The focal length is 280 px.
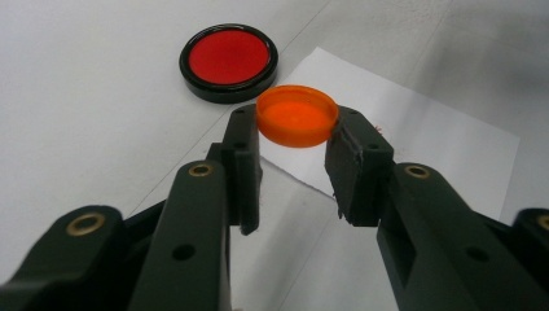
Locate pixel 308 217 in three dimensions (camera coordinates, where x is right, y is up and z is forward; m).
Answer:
(0.019, -0.033, 0.153)

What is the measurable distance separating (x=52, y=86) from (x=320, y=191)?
20.1 cm

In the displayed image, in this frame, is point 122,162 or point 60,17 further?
point 60,17

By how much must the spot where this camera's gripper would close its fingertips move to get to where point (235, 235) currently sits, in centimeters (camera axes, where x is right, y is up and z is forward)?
(-2.6, -4.6, 4.0)

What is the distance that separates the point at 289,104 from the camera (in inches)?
3.48

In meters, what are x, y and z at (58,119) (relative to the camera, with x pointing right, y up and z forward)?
(-0.142, 0.024, 0.184)

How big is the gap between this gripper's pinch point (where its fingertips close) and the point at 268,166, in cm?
6.2

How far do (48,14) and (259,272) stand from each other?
27.7 centimetres

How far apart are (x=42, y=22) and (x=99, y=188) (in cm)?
17.7

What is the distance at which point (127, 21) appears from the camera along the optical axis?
23.6cm

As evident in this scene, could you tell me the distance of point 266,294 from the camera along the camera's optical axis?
134 millimetres

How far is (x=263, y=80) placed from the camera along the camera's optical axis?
7.40 inches

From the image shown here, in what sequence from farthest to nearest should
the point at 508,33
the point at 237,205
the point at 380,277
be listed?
the point at 508,33
the point at 380,277
the point at 237,205

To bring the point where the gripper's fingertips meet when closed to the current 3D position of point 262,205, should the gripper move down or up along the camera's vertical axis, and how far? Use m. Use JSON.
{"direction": "down", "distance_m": 0.032}

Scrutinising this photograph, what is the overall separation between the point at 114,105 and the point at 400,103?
0.645ft

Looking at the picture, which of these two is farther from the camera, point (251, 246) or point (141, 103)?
point (141, 103)

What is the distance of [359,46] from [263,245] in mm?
171

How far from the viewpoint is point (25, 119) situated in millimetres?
184

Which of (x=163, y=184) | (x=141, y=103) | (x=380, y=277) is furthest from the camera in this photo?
(x=141, y=103)

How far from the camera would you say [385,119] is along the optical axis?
0.611 feet

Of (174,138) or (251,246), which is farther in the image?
(174,138)

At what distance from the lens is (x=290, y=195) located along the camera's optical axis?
0.16m

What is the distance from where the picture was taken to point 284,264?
141 millimetres

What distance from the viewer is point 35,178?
0.16 m

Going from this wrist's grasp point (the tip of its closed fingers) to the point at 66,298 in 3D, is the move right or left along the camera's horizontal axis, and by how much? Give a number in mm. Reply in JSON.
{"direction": "left", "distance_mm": 37}

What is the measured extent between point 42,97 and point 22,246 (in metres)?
0.10

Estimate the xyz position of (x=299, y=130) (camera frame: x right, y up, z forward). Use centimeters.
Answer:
(0.7, 0.7, 7.8)
